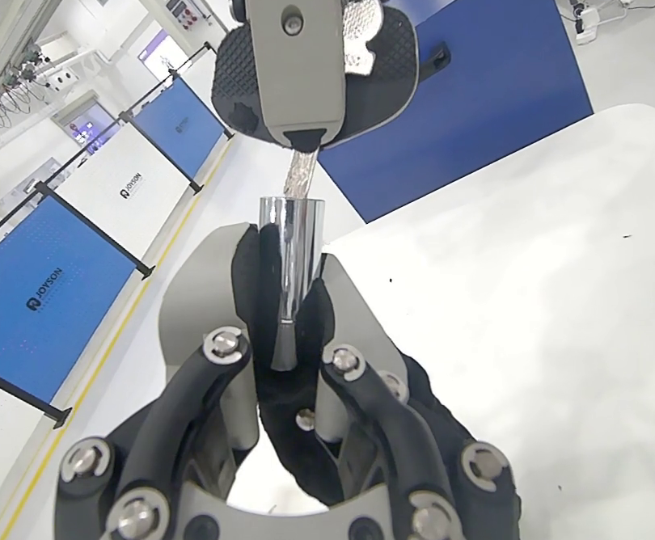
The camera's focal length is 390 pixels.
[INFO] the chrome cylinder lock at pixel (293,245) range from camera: 10.8 cm
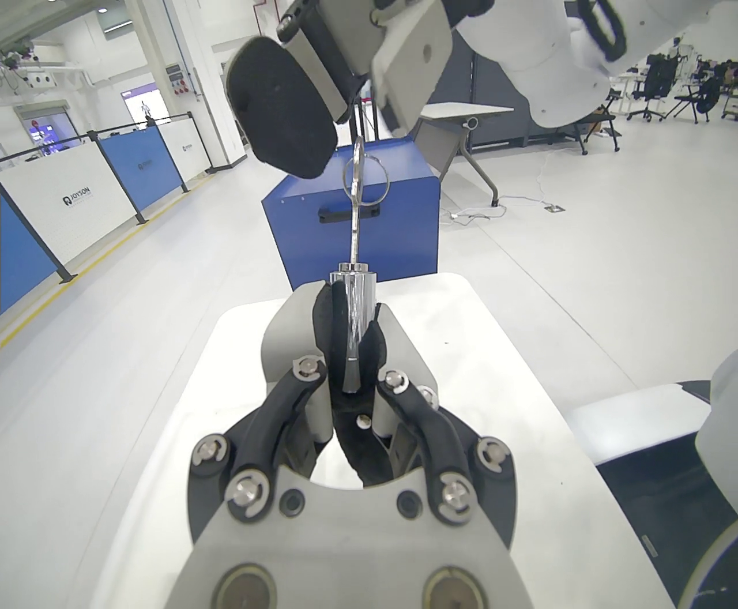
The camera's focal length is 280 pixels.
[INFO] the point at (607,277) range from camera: 145.0 cm
